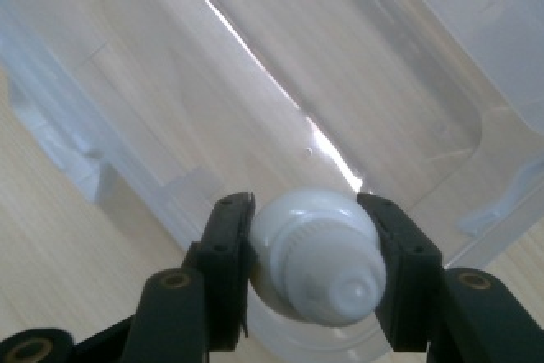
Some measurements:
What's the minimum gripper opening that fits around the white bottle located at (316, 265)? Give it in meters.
0.028 m
